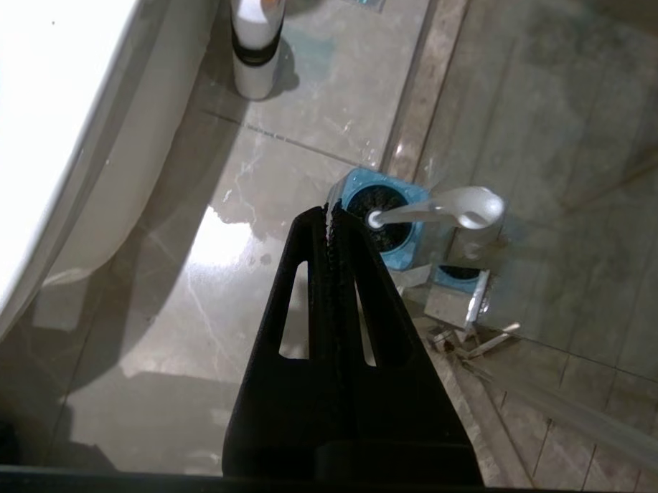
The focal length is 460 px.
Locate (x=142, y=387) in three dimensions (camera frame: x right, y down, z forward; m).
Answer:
(-0.273, 0.206, 0.646)

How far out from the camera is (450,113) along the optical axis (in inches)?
27.30

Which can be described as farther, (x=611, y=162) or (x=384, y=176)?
(x=611, y=162)

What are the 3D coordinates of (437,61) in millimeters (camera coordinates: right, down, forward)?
(156, -272, 693)

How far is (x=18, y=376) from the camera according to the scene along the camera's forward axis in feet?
2.013

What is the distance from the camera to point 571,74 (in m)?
0.761

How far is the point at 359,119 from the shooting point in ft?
2.352

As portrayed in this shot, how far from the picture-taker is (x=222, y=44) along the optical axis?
68.2 centimetres

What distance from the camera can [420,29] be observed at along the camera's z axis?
73.9cm

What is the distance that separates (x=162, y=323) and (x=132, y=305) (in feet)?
0.168

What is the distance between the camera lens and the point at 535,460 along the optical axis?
0.712 m

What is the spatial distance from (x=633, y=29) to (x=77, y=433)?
105.6 cm

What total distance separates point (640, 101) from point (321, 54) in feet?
1.684

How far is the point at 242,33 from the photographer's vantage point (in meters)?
0.493

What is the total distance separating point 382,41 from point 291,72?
0.502ft

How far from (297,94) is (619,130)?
20.15 inches

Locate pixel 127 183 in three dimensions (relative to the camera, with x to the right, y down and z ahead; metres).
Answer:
(-0.257, -0.081, 0.563)

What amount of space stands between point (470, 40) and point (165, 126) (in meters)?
0.470

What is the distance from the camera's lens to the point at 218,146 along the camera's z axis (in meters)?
0.677
